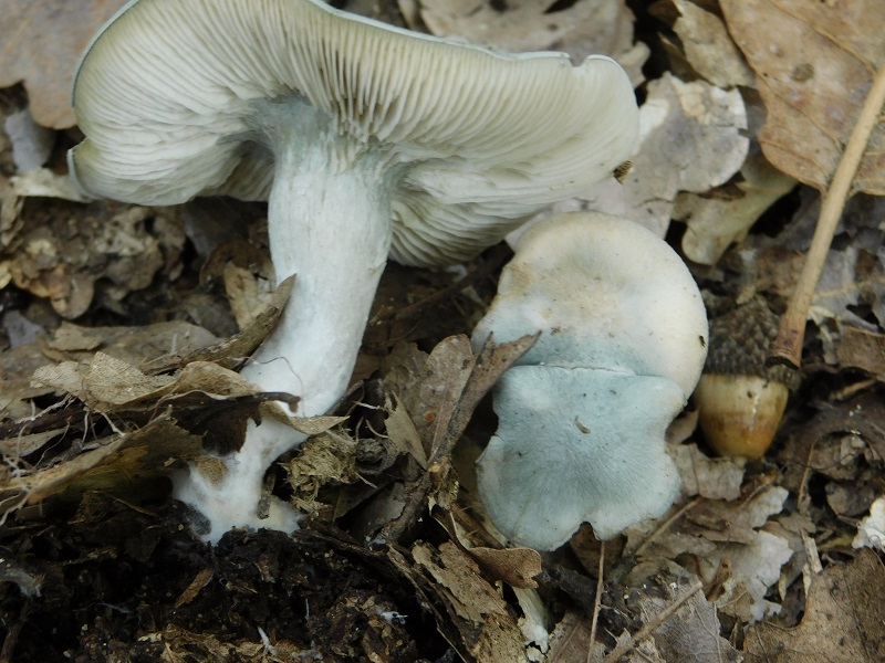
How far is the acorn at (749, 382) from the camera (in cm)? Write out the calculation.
Endpoints: (762, 296), (726, 456)
Actual size ~ 2.6 cm
Size in the image = sqrt((762 - 726)**2 + (456 - 296)**2) = 164 px
Focal length ~ 2940 px
Distance = focal length * actual size / size in the image = 2940 * 2.6 / 164 = 46.6 cm
